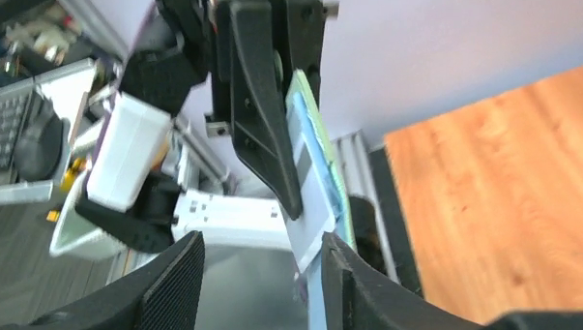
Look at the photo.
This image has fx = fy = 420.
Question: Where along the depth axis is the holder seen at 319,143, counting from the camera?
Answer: 20.8 centimeters, roughly.

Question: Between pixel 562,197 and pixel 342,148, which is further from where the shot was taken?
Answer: Probably pixel 342,148.

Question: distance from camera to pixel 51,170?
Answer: Roughly 50.4 centimeters.

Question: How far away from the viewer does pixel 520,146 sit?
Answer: It's roughly 65.2 centimeters from the lens.

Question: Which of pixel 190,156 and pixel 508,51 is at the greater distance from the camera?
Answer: Pixel 190,156, by depth.

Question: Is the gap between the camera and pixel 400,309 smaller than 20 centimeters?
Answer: Yes

